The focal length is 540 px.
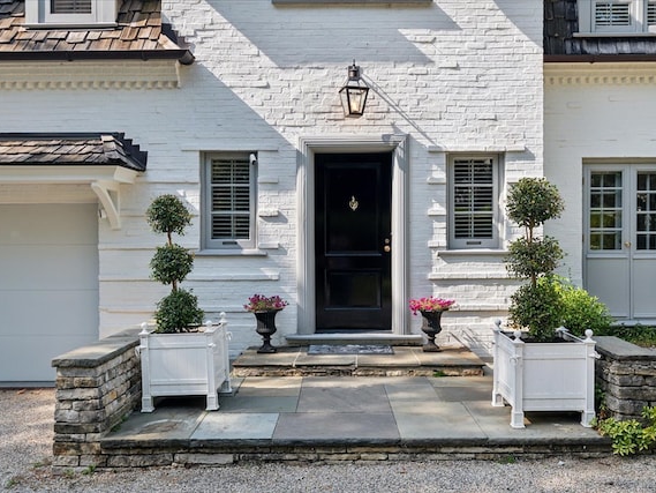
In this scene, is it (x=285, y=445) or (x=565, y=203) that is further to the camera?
(x=565, y=203)

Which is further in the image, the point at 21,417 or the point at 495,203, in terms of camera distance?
the point at 495,203

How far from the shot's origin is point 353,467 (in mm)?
4090

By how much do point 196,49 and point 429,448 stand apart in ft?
17.0

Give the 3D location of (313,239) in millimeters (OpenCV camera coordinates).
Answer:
(-181, -84, 6628)

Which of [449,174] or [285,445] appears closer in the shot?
[285,445]

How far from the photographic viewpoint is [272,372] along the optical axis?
19.1 ft

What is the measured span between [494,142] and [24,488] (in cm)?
574

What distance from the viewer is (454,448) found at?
13.6 feet

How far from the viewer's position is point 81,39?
6522 millimetres

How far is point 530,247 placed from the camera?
4.55 metres

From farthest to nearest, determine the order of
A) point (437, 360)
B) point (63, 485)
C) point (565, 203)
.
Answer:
point (565, 203), point (437, 360), point (63, 485)

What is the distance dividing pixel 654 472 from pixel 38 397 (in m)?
6.18

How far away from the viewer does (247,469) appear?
4.10 m

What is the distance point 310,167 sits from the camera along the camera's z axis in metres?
6.62

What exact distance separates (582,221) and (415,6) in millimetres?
3490

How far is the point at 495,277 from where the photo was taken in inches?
256

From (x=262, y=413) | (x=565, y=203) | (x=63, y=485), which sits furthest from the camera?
(x=565, y=203)

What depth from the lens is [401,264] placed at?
6.51 m

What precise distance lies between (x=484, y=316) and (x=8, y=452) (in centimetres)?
504

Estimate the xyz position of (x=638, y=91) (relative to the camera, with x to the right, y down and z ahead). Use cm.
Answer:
(399, -199, 688)

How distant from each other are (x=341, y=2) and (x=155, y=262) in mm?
3849

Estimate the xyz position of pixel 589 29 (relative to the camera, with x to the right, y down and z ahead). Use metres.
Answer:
(3.45, -2.86, 7.07)
